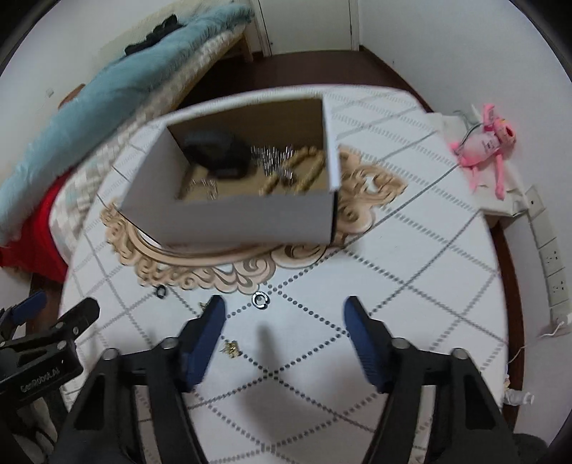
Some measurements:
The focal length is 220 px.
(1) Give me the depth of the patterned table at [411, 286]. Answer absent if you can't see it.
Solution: 15.5 centimeters
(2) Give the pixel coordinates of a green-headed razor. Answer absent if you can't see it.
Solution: absent
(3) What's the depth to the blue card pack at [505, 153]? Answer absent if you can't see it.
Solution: absent
